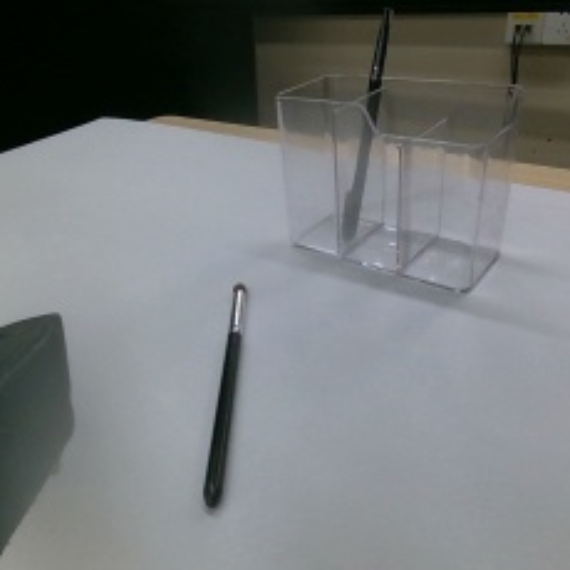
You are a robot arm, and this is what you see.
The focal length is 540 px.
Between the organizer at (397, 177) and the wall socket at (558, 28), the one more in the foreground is the organizer.
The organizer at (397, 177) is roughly 0.129 m across.
